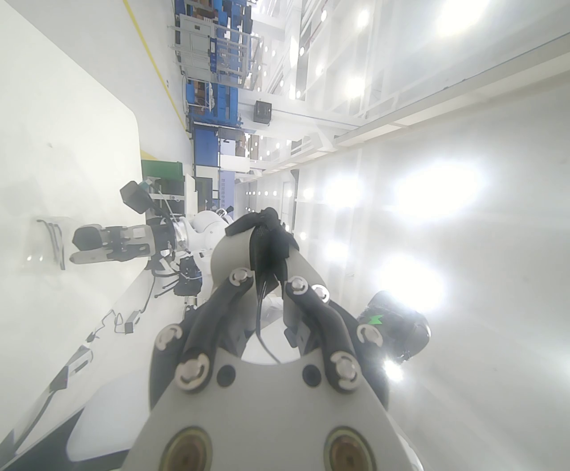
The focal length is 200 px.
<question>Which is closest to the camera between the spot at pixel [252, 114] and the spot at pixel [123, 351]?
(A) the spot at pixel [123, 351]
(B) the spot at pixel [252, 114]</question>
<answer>A</answer>
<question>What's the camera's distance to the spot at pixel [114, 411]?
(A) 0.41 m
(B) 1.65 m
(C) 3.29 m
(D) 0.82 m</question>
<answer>A</answer>
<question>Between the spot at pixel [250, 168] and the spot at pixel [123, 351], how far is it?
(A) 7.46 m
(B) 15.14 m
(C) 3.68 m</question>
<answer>A</answer>
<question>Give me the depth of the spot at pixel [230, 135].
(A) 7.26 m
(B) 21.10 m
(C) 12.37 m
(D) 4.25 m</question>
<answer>A</answer>
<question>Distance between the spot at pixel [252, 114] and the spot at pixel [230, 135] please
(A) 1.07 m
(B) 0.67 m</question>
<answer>A</answer>
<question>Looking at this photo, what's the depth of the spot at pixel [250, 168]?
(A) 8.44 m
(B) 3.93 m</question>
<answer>A</answer>
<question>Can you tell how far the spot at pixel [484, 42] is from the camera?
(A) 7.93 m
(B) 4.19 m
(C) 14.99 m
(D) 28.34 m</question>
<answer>B</answer>
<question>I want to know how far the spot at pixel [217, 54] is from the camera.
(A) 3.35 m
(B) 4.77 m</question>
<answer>B</answer>
